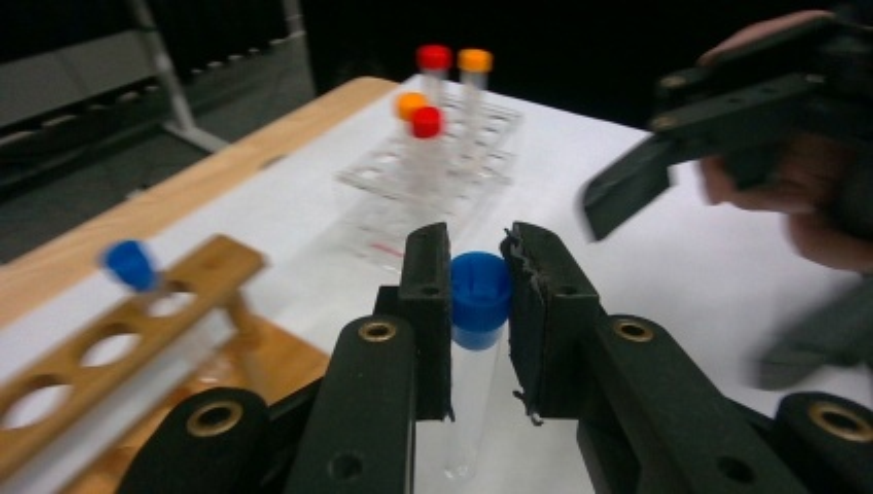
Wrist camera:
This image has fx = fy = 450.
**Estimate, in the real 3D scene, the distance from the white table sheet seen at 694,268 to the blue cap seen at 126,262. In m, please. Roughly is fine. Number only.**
0.37

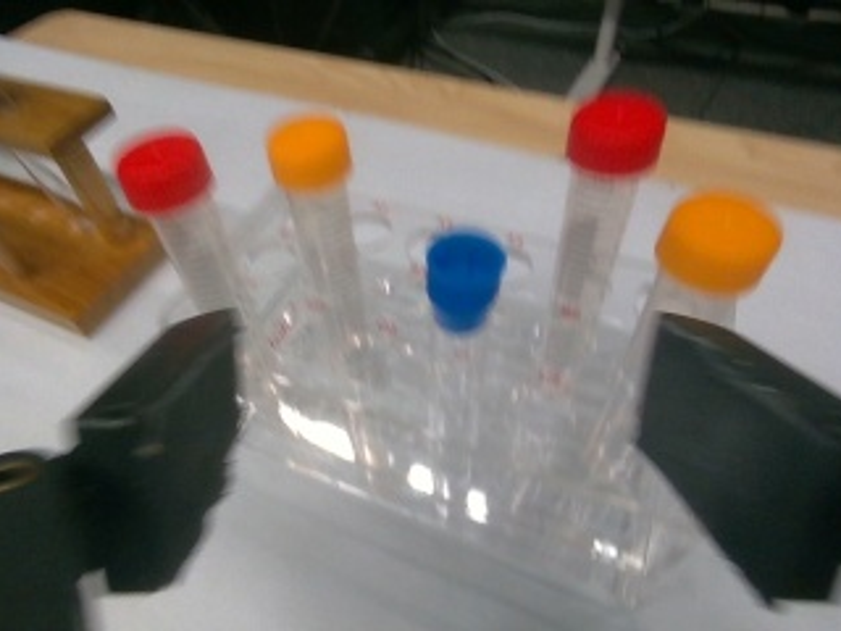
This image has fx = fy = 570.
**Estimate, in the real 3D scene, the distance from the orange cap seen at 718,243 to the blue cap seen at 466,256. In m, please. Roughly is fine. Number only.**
0.05

